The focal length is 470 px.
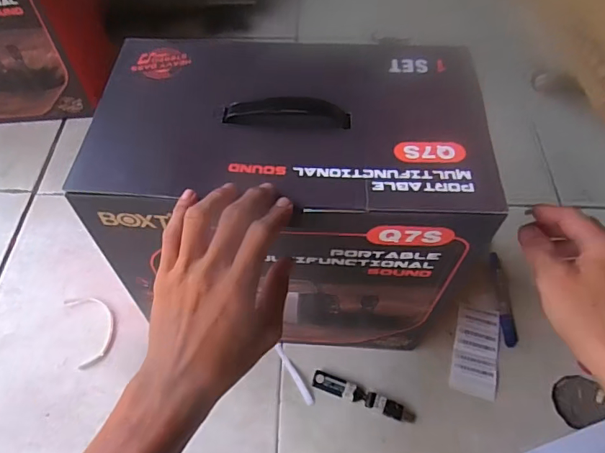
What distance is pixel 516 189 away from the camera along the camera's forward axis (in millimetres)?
755

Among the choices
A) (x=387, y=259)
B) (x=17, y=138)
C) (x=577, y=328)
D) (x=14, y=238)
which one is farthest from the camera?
(x=17, y=138)

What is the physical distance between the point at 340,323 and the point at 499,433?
219 millimetres

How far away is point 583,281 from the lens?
0.35m

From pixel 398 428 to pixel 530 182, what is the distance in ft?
1.43

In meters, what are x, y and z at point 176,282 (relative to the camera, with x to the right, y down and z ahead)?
(-0.082, 0.037, 0.298)

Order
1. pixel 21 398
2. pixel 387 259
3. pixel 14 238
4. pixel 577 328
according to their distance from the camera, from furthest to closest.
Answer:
pixel 14 238, pixel 21 398, pixel 387 259, pixel 577 328

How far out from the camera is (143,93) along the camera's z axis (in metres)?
0.41

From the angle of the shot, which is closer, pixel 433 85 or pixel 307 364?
pixel 433 85

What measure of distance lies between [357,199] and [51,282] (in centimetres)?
47.6

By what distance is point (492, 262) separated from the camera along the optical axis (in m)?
0.65

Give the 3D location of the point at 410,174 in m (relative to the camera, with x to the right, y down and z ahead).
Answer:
(0.083, -0.040, 0.366)

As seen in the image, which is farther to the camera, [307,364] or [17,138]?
[17,138]

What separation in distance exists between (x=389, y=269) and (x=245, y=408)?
0.26 m

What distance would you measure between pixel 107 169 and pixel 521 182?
628 mm

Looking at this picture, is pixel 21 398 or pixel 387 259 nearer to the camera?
pixel 387 259

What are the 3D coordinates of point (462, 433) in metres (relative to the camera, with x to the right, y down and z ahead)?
(0.178, 0.232, 0.534)

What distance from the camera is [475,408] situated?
0.55m

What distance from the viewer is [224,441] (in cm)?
53.0

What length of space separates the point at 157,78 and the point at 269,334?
0.26 meters

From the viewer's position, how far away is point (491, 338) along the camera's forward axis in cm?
59.4

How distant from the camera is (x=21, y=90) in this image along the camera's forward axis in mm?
728

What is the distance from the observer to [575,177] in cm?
75.7
